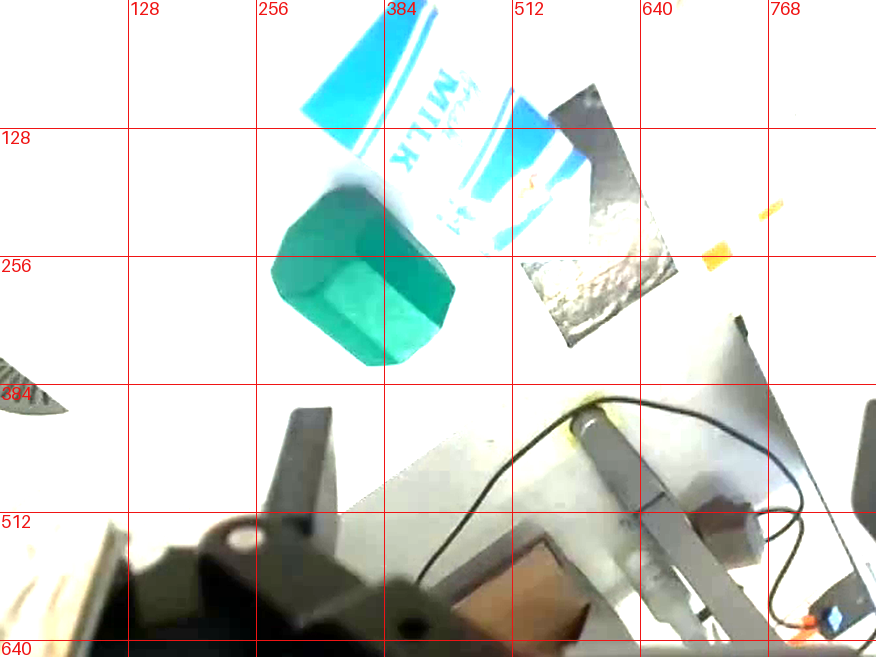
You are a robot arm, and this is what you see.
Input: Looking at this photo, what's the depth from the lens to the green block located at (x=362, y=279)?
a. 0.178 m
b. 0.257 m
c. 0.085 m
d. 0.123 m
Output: b
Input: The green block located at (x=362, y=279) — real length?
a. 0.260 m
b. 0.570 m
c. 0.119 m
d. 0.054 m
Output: d
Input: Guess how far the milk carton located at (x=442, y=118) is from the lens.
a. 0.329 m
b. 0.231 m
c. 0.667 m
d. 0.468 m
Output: b
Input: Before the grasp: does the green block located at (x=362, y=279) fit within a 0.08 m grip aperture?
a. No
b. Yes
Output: b
